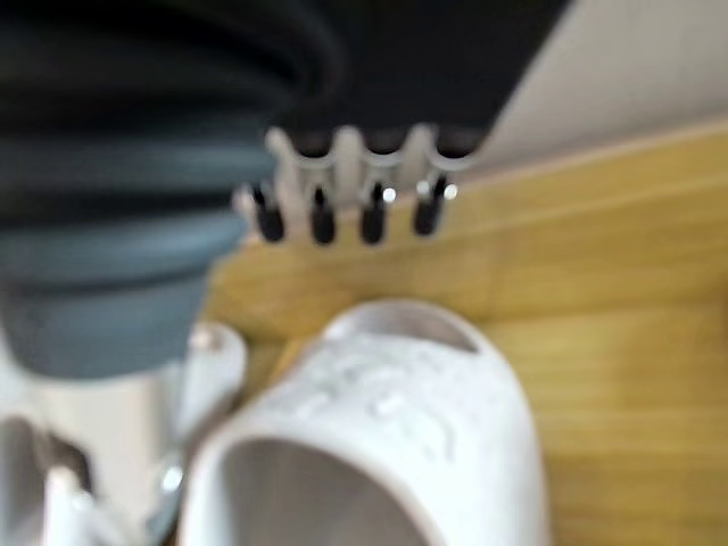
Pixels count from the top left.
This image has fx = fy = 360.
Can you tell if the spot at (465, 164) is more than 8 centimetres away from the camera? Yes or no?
Yes.
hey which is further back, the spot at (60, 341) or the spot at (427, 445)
The spot at (427, 445).
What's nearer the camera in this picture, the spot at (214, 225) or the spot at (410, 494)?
The spot at (214, 225).
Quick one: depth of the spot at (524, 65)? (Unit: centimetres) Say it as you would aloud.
Seven centimetres.
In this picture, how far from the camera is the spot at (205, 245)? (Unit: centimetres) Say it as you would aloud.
Seven centimetres.
